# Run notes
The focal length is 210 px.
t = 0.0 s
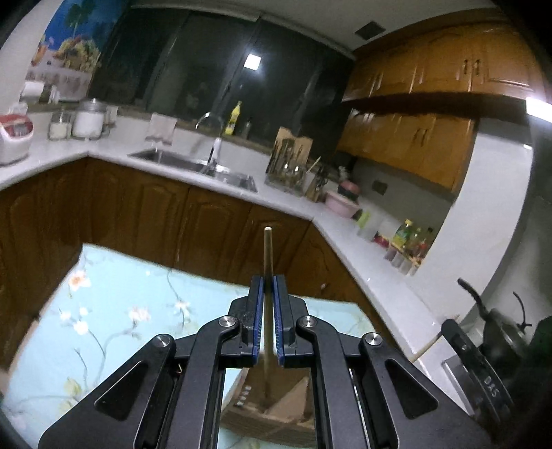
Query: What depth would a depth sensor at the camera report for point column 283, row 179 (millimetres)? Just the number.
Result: 1502
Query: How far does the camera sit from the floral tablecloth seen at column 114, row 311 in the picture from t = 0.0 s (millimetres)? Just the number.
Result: 299
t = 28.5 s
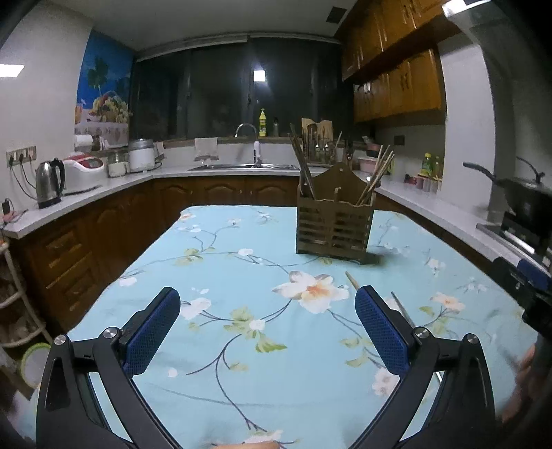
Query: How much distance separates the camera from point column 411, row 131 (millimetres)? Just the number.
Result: 1270
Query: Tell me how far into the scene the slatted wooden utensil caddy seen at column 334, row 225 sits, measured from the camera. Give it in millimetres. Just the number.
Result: 384
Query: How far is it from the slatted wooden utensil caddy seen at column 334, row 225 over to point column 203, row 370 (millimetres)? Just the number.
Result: 321
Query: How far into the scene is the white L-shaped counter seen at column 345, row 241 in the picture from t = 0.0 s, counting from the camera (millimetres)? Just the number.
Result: 1009
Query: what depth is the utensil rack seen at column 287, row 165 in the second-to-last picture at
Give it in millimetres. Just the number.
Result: 1452
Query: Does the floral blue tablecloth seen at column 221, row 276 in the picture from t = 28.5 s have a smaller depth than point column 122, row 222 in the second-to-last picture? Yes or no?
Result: yes
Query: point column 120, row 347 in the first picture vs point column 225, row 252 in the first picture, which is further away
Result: point column 225, row 252 in the first picture
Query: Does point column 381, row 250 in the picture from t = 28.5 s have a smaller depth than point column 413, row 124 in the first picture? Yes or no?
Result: yes
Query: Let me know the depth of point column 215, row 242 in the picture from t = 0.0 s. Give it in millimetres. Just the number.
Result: 1230
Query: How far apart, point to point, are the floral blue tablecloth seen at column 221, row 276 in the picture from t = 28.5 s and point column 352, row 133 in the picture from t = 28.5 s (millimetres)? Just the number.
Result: 2057
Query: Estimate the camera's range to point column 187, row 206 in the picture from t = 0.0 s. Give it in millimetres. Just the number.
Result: 1114
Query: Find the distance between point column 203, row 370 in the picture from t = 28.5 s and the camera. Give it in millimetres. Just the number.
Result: 176
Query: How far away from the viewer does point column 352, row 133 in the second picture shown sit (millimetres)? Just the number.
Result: 1865
